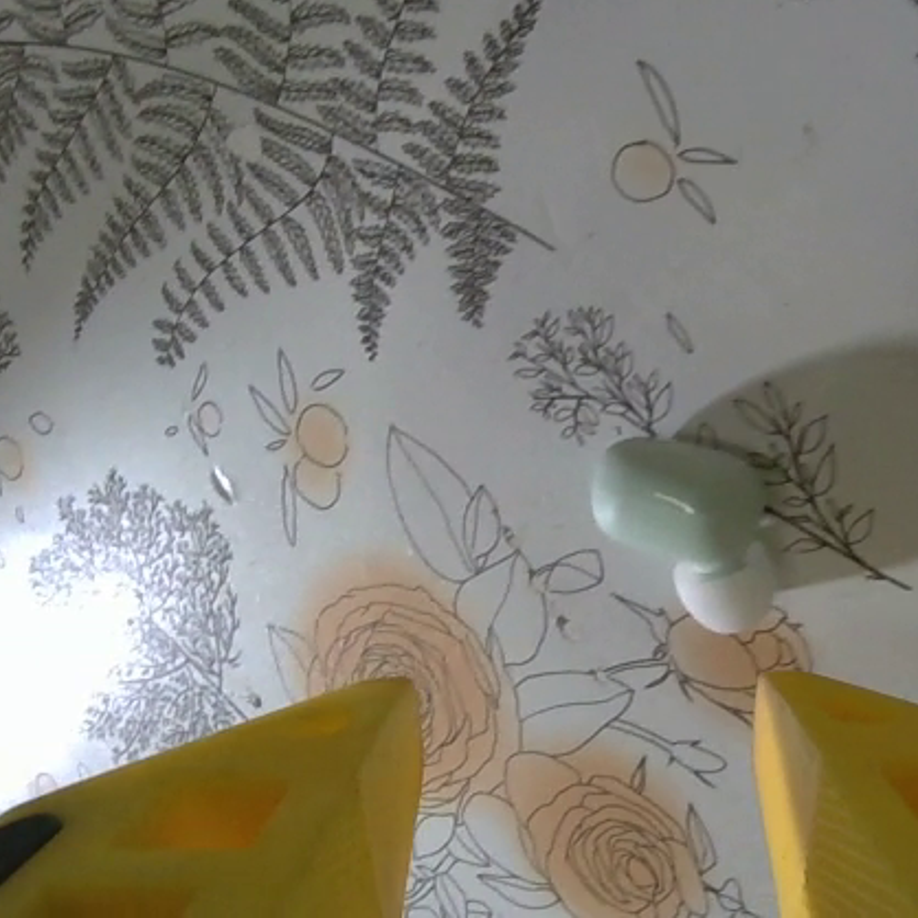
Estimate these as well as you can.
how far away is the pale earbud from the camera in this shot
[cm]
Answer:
10.8 cm
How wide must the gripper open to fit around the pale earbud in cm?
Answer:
1.6 cm
